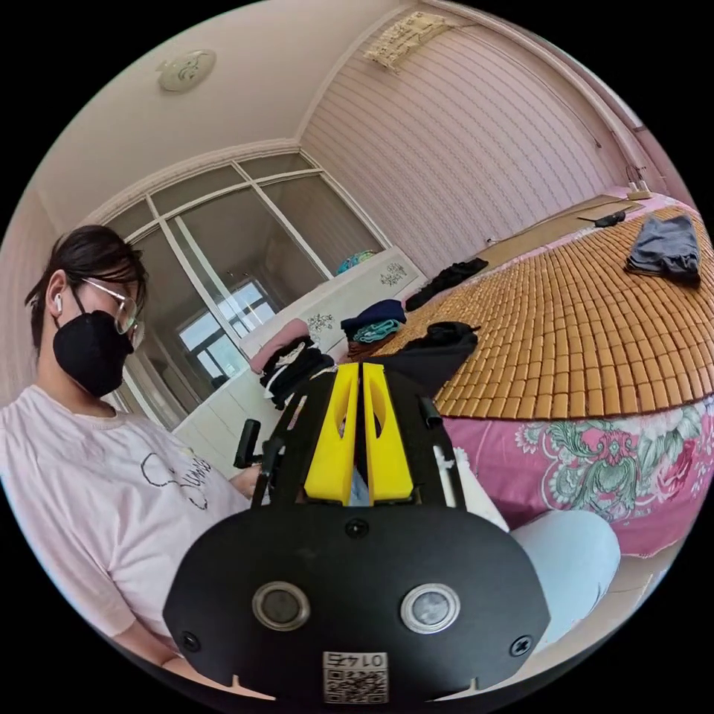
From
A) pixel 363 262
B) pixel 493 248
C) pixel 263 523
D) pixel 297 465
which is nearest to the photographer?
pixel 263 523

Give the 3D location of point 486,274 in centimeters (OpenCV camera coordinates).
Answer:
(72.3, -48.8, 98.0)

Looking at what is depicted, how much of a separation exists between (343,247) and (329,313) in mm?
1128

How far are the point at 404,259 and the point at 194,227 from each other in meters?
2.291

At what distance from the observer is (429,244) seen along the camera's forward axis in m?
2.068

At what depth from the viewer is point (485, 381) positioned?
0.366 metres

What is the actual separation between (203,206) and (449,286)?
7.771 ft

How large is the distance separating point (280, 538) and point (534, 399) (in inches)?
14.13

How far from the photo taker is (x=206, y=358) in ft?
4.829

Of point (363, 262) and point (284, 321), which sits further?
point (363, 262)

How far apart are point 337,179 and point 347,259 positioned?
1.205m

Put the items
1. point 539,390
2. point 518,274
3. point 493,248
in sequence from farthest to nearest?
point 493,248, point 518,274, point 539,390

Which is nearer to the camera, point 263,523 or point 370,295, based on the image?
point 263,523

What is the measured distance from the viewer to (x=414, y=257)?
2.297 m

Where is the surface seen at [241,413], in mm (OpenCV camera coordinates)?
(-834, 372, 1344)

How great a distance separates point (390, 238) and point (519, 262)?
1.932m

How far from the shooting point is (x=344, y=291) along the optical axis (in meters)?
1.785

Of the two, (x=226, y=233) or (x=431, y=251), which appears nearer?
(x=226, y=233)

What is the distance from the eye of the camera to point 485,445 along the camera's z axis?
0.262 meters

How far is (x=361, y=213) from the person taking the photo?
226.0 cm

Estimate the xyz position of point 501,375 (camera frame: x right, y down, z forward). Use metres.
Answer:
(0.281, 0.025, 0.348)

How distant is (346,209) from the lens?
2263 millimetres

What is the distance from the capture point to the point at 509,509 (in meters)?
0.176
